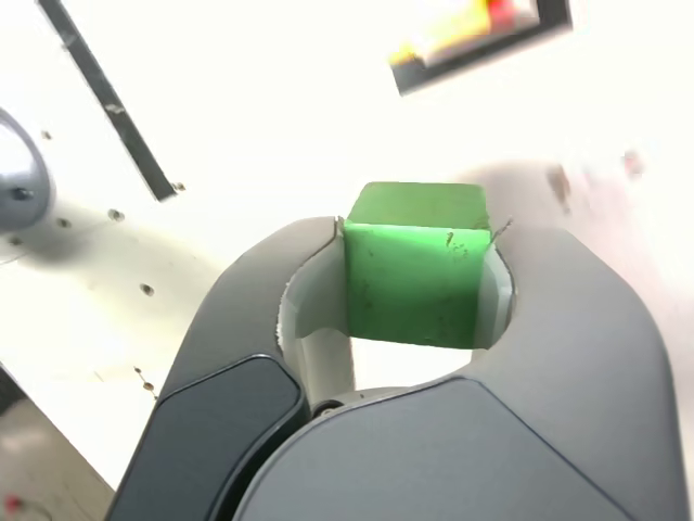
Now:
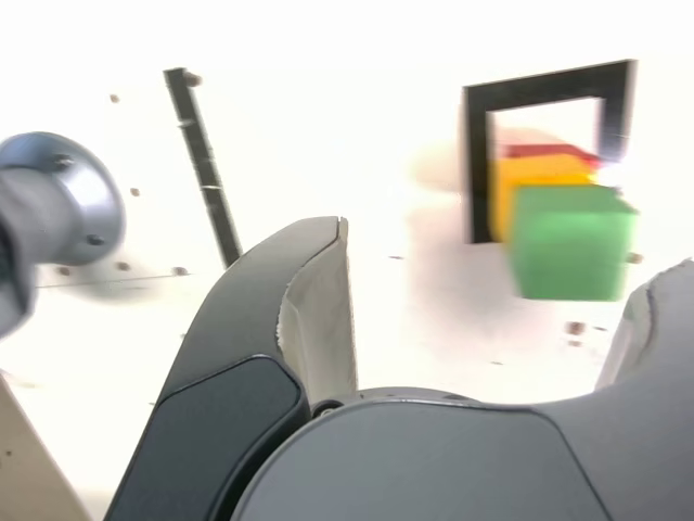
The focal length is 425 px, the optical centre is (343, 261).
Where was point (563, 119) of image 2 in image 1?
out of view
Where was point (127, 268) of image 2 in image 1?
[68, 224]
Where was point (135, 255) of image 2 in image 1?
[70, 206]
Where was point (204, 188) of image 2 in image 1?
[109, 113]
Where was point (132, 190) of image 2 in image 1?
[44, 133]
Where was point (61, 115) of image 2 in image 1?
out of view
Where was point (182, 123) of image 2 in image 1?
[64, 41]
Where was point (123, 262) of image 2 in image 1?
[61, 218]
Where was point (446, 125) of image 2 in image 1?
out of view
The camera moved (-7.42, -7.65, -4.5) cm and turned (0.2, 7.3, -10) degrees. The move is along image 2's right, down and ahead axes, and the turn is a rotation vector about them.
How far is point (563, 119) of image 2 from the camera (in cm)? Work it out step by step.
Same point in image 1: out of view, so can't triangulate
Depth ≈ 25.9 cm
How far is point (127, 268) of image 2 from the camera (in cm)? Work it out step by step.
Same point in image 1: (68, 224)
Lens distortion: small
With the camera's turn undone = (68, 224) rotated by (-0.2, -7.3, 10) degrees = (-4, 165)
Parallax in x = -4 − 127 = -131 px
Pixels from centre = -4 − 343 = -347 px
Depth = (focal length × move right − pixels from centre × move ahead) ÷ parallax = (425 × (-7.42) − (-347) × (-4.5)) ÷ (-131) = (-3153.5 − 1561.5) ÷ (-131) = -4715 ÷ (-131) = 36.0 cm
